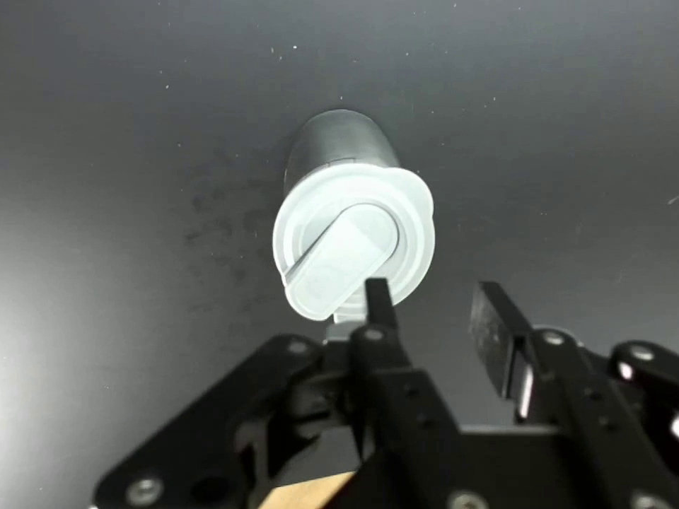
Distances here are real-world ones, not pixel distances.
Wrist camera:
- the spot at pixel (x=85, y=469) / the spot at pixel (x=169, y=385) distance: 164 millimeters
- worktop position in the image: (x=96, y=177)
- pixel of the bottle: (x=338, y=187)
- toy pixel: Not in view
